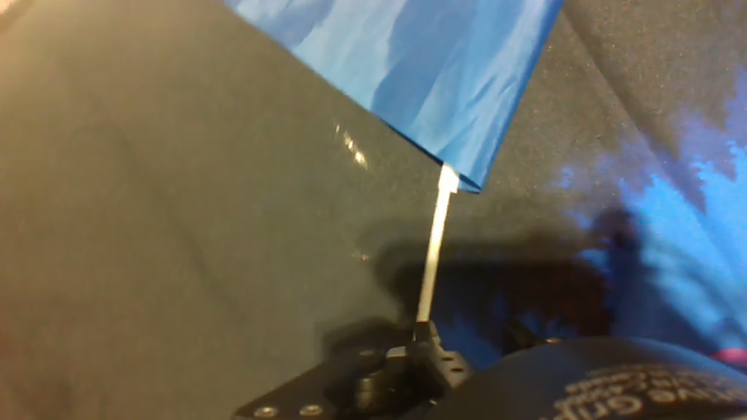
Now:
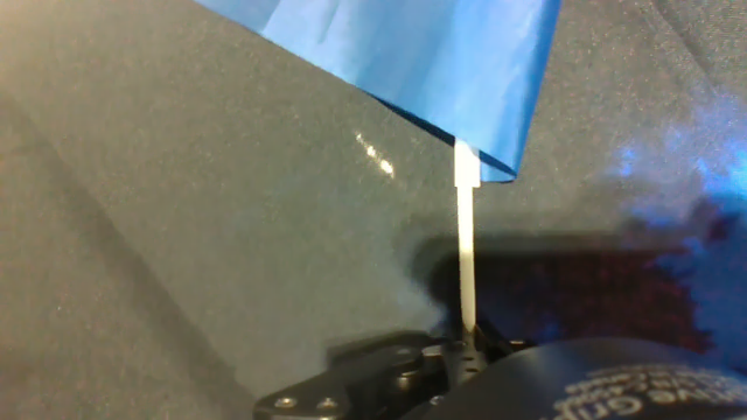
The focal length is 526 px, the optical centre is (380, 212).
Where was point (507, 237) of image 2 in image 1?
[464, 229]
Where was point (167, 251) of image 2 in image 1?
[200, 220]
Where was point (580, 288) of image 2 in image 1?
[515, 272]
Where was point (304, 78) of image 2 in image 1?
[319, 94]
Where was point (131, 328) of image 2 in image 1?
[166, 278]
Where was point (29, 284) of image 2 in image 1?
[84, 237]
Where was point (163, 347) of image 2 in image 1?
[191, 294]
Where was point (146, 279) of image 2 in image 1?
[181, 240]
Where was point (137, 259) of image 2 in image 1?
[175, 224]
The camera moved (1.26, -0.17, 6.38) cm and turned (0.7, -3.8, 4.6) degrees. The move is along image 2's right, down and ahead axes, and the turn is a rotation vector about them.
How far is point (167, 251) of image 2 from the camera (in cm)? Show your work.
Match in image 1: (200, 220)
Lens distortion: small
Without the rotation = (200, 220) rotated by (-0.7, 3.8, -4.6) degrees = (240, 239)
Disparity in x = 240 - 167 = 73 px
Pixels from centre = 240 - 380 = -140 px
Depth = (focal length * move right - pixels from centre * move ahead) / disparity = (526 * 1.26 - (-140) * 6.38) / 73 = (662.76 - (-893.2)) / 73 = 1555.96 / 73 = 21.3 cm
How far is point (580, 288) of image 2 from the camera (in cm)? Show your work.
Match in image 1: (515, 272)
Lens distortion: small
Without the rotation = (515, 272) rotated by (-0.7, 3.8, -4.6) degrees = (558, 267)
Disparity in x = 558 - 580 = -22 px
Pixels from centre = 558 - 380 = 178 px
Depth = (focal length * move right - pixels from centre * move ahead) / disparity = (526 * 1.26 - 178 * 6.38) / (-22) = (662.76 - 1135.64) / (-22) = -472.88 / (-22) = 21.5 cm
